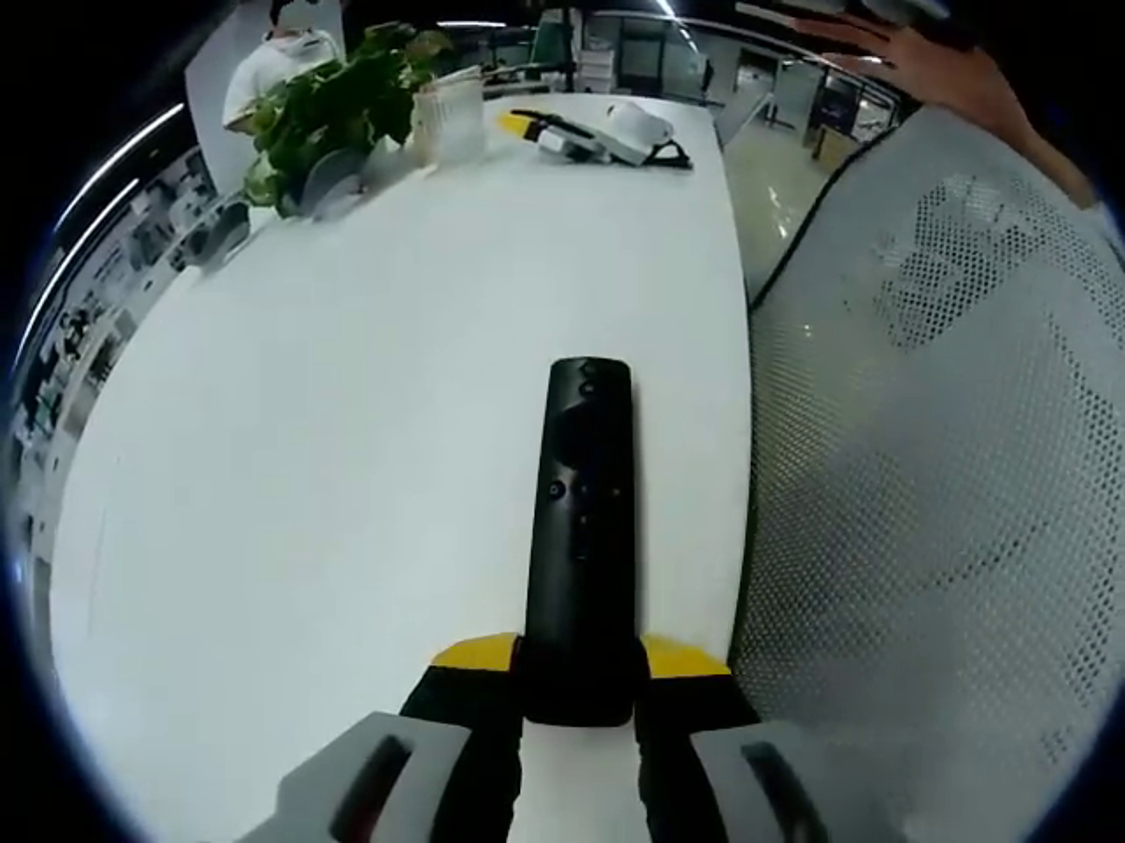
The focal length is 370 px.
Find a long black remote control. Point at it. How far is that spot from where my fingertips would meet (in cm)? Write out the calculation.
Where the fingertips would meet: pixel (574, 591), depth ≈ 12.4 cm
Long black remote control: pixel (580, 657), depth ≈ 9.8 cm
Ahead = object depth - fingertip depth = 9.8 - 12.4 = -2.6 cm
Right of the fingertips ≈ 0.2 cm
Down from the fingertips ≈ 1.1 cm
Distance = sqrt(ahead^2 + right^2 + down^2) = sqrt((-2.6)^2 + 0.2^2 + 1.1^2) = 2.8 cm
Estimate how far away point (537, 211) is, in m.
0.273
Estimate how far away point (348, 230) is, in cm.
28.6
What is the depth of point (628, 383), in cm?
16.2
